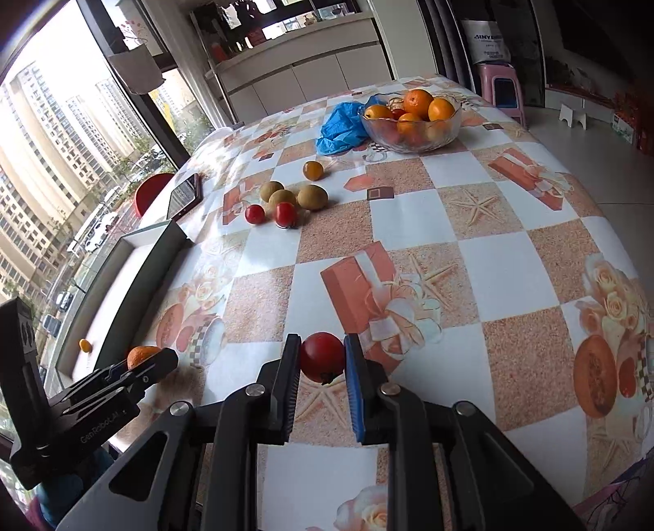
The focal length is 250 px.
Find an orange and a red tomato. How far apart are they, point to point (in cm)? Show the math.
Orange: pixel (141, 355), depth ≈ 16.1 cm
Red tomato: pixel (322, 356), depth ≈ 11.1 cm
Offset across the image ≈ 15.1 cm
Depth offset = 16.1 - 11.1 = 5.0 cm
Distance = √(offset across the image² + depth offset²) = √(15.1² + 5.0²) = 15.9 cm
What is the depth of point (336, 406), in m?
0.129
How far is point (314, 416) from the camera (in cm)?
12.9
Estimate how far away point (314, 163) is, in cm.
26.3
